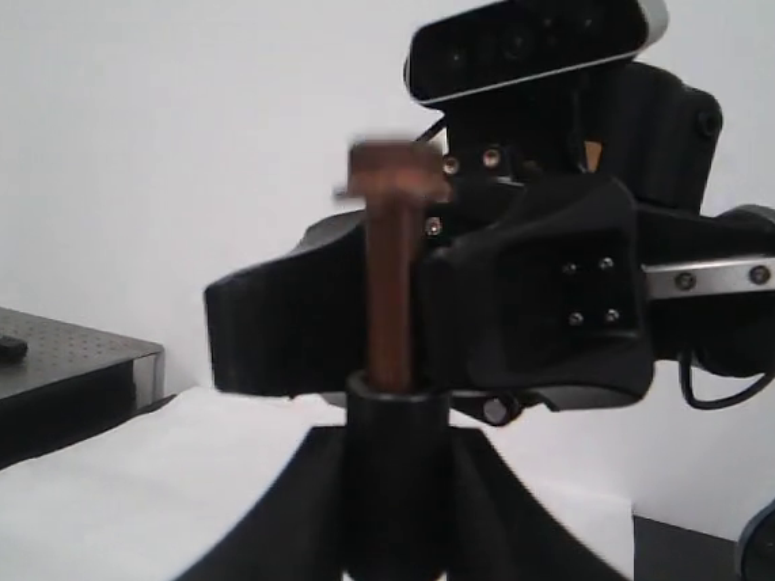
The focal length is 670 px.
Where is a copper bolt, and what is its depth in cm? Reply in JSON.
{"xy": [391, 270], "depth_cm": 10.2}
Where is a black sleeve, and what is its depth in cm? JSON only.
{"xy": [397, 409], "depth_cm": 10.1}
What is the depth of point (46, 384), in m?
0.730
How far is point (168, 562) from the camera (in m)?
0.539
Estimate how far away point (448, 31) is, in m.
0.188
